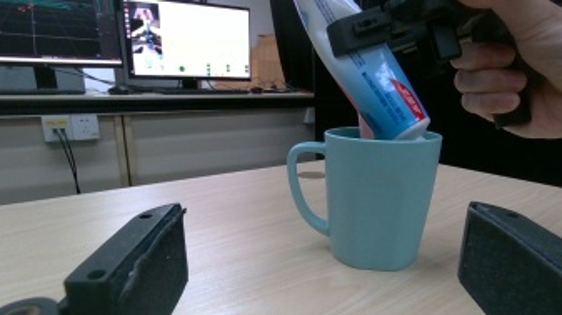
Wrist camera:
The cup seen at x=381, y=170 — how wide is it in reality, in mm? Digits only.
107

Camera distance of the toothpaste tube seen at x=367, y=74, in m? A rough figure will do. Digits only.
0.26

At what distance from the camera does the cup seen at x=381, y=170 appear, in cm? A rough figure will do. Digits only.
25

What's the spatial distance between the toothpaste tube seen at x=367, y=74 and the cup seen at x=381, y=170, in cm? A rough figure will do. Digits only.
7

